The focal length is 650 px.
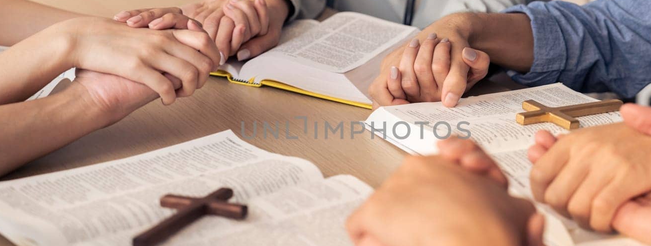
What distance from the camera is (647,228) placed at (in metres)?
0.57

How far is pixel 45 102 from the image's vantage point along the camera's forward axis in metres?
0.84

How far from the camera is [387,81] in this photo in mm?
1015

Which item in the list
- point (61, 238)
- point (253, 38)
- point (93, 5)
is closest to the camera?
point (61, 238)

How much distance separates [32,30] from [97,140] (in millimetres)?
515

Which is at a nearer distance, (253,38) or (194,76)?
(194,76)

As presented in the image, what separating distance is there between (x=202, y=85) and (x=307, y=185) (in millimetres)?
328

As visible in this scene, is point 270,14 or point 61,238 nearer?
point 61,238

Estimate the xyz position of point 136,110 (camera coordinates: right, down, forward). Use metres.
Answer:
(-0.29, -0.02, 1.02)

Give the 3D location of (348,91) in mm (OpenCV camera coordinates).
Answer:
(38, -52, 1073)

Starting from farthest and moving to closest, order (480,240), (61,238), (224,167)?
(224,167) → (61,238) → (480,240)

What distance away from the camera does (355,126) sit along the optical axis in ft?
3.16

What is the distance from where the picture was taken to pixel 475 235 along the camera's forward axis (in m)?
0.37

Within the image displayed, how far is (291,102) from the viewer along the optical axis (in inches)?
42.2

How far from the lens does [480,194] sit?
407 mm

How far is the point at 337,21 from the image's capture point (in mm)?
1407

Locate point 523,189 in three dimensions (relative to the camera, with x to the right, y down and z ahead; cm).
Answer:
(21, 7, 69)

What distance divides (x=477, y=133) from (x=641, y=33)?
58 cm

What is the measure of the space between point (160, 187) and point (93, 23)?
1.12 ft

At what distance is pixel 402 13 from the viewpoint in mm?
1793

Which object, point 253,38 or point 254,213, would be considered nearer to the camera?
point 254,213

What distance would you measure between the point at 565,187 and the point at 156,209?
389 mm

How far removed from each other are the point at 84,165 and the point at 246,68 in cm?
42
